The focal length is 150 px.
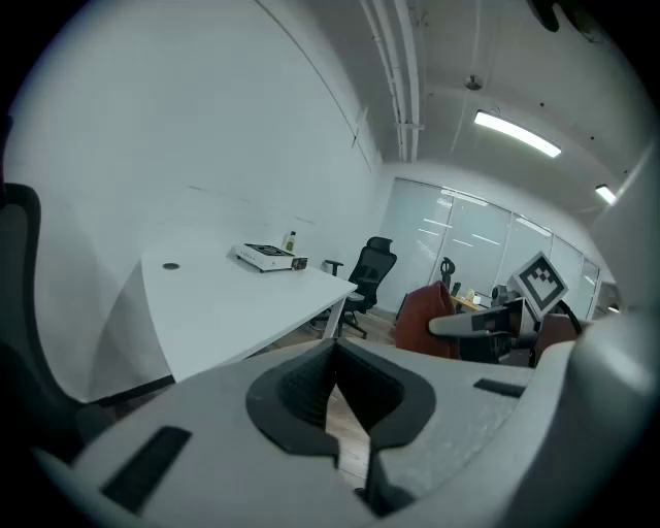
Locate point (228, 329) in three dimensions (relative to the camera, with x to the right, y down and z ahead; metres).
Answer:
(-0.234, 0.149, 0.299)

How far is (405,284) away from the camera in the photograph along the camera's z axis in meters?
2.615

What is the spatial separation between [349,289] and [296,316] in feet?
1.456

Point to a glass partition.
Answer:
[465,236]

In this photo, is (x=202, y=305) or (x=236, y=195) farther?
(x=236, y=195)

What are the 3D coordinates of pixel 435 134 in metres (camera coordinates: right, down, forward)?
(1.939, -2.422, 2.096)

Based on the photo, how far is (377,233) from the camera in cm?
276.7

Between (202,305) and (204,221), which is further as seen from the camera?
(204,221)

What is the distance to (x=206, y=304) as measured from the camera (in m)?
0.345

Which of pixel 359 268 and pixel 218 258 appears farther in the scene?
pixel 359 268

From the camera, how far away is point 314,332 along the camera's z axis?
1.601 metres

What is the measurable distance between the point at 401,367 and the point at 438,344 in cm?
17.9

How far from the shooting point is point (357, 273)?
1.900m

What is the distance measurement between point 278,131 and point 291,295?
0.927 metres

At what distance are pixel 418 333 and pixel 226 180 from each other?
89.9 centimetres

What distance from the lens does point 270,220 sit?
94.5cm

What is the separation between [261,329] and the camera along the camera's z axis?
34.2 centimetres

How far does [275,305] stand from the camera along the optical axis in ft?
1.527
